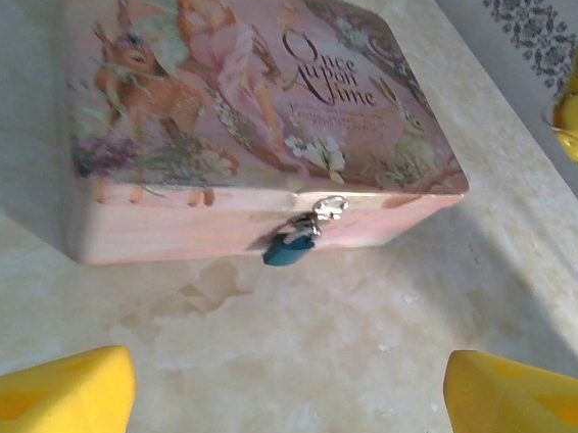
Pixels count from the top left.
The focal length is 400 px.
What's the distance from my viewpoint to point [259, 99]? Use metres.
0.213 meters.
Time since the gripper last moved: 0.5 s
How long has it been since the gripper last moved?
0.5 seconds
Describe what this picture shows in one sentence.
A pink box decorated with a fairy, a deer and a rabbit sits on a beige marbled surface, with a small teal lock on its front clasp and yellow gripper fingers at the bottom corners.
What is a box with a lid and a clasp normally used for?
It is used to store small belongings and keep them safe.
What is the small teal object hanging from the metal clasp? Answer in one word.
Padlock
